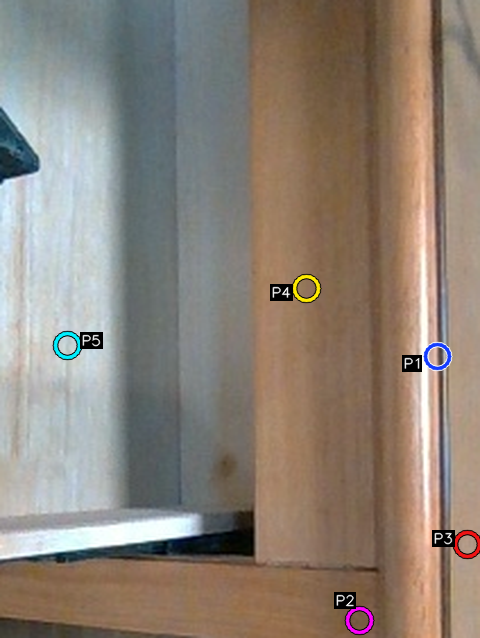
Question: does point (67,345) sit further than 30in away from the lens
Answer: No

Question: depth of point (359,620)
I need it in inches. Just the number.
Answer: 14.5

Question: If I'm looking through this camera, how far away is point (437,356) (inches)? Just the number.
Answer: 14.5

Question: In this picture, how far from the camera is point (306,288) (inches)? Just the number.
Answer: 16.0

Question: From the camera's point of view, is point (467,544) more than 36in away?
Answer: No

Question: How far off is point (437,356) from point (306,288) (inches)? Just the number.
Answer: 2.7

